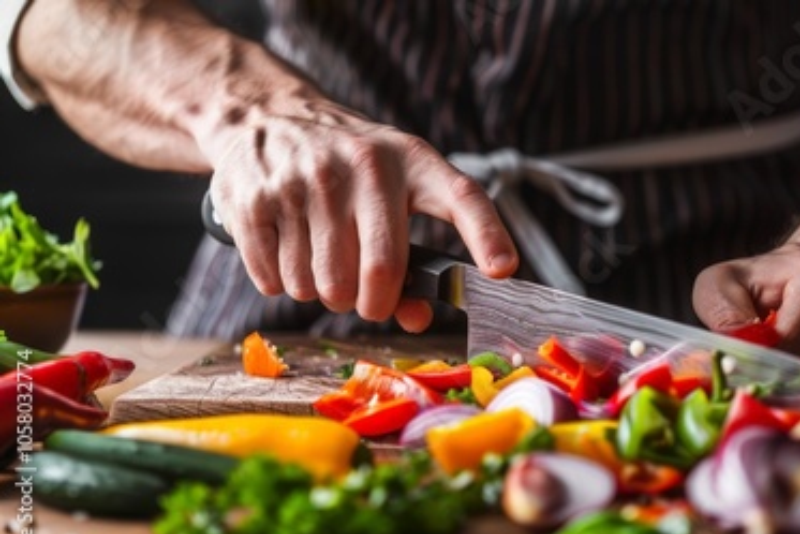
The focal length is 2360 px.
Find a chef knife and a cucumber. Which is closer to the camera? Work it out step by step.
Chef knife: pixel (601, 331), depth ≈ 118.8 cm
Cucumber: pixel (144, 455), depth ≈ 99.4 cm
Comparison: 99.4 < 118.8
Answer: cucumber
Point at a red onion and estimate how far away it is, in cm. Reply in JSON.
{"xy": [790, 487], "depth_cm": 92.9}
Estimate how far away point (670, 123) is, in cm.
151.7
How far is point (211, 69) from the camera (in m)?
1.35
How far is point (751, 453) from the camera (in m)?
0.94
